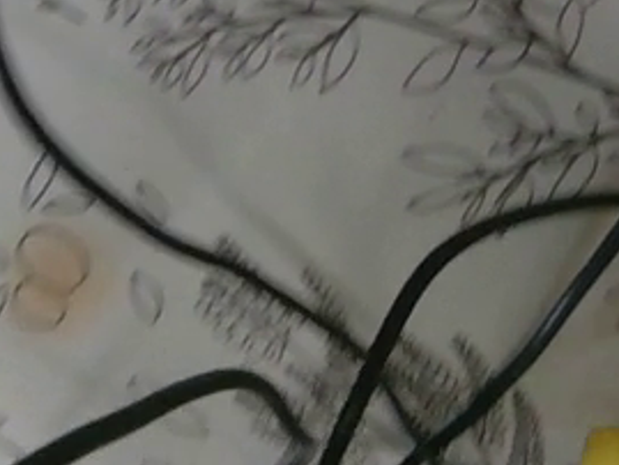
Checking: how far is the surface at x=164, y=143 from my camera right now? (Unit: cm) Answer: approx. 9.9 cm
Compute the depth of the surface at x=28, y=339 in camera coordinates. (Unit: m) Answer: approx. 0.111 m
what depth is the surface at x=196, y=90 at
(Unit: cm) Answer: approx. 9.6 cm
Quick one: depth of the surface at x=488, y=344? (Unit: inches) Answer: approx. 4.1 in
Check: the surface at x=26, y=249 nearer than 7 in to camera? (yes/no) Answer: yes
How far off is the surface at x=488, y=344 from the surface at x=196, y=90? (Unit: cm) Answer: approx. 4.3 cm
